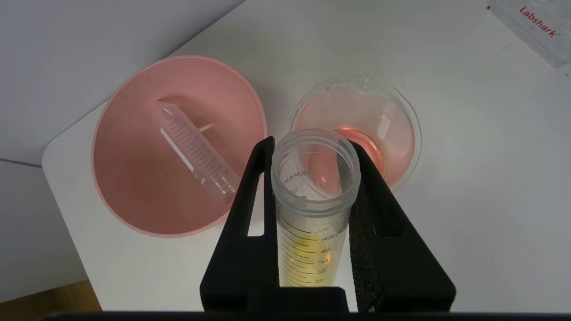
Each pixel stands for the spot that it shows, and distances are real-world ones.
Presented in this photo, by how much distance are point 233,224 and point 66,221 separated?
33.4cm

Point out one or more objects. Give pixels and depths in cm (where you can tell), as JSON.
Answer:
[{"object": "pink bowl", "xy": [134, 187], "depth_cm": 25.8}, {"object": "clear tube", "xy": [194, 151]}]

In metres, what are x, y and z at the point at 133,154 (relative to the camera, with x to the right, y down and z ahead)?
(-0.141, -0.003, 0.270)

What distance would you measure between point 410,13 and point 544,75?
0.451 feet

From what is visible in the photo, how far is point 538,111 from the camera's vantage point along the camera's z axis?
26.1 centimetres

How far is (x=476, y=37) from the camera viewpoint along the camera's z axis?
0.28m

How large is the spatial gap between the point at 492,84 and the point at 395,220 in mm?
269

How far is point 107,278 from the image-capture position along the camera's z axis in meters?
0.30

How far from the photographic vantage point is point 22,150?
1.045 feet

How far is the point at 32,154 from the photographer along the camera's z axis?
33.2 cm

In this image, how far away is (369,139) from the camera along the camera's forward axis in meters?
0.28

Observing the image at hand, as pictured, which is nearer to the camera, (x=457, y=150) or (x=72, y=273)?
(x=457, y=150)

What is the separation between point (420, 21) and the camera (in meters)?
0.30

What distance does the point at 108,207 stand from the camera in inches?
8.80

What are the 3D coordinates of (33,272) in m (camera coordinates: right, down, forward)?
(-0.498, 0.228, 0.570)

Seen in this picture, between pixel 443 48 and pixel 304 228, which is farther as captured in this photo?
pixel 443 48

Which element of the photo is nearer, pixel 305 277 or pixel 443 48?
pixel 305 277

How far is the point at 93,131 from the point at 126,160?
110mm
